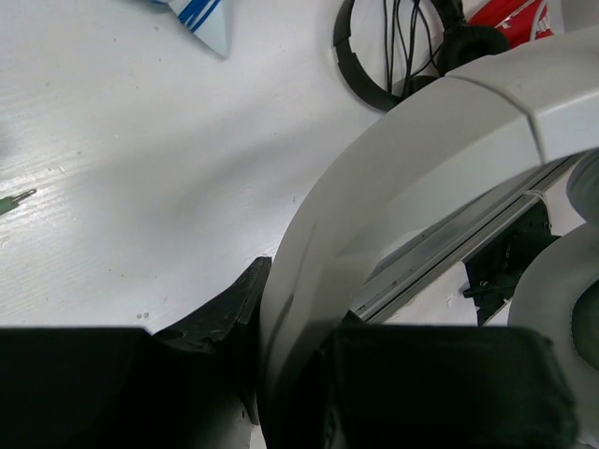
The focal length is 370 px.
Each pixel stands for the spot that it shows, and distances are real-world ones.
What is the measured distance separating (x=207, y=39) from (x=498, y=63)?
257 millimetres

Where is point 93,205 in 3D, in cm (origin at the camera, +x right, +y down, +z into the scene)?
(-15.1, -1.6, 26.6)

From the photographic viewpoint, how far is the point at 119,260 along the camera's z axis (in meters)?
0.279

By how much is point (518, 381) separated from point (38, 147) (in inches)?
11.76

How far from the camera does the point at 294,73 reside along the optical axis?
1.113 ft

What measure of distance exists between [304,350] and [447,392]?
0.148 ft

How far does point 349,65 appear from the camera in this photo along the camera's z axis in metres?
0.347

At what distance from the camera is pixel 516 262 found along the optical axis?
504 mm

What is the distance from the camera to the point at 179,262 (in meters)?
0.302

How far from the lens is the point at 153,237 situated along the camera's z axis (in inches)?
11.39

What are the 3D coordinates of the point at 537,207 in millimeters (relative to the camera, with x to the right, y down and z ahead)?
(362, -31, 553)

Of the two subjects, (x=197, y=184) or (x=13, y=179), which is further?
(x=197, y=184)

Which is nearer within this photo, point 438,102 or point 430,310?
point 438,102

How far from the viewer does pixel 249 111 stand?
32.0cm

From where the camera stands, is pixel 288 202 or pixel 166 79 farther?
pixel 288 202

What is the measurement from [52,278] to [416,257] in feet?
1.213

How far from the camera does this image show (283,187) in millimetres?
344

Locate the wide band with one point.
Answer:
(421,159)
